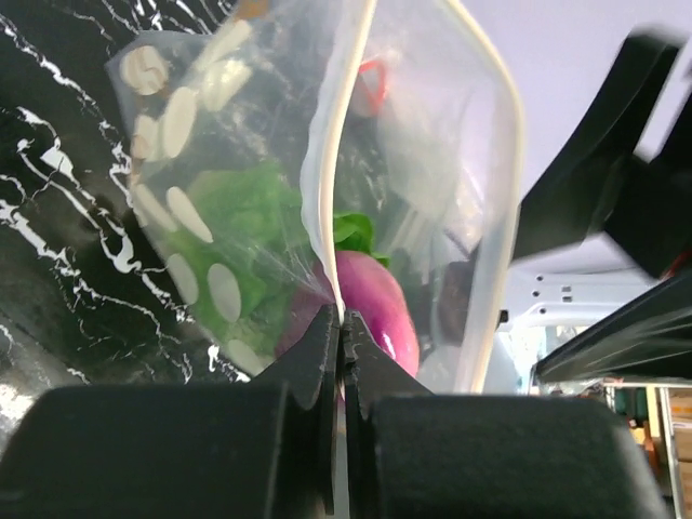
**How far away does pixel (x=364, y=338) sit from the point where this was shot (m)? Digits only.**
0.107

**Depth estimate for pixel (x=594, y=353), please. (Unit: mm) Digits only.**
161

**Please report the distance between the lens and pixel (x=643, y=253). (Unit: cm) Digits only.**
20.1

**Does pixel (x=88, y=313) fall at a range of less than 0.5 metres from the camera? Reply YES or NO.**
YES

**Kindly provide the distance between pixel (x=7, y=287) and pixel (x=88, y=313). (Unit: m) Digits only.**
0.046

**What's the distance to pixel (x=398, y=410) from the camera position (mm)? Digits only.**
32

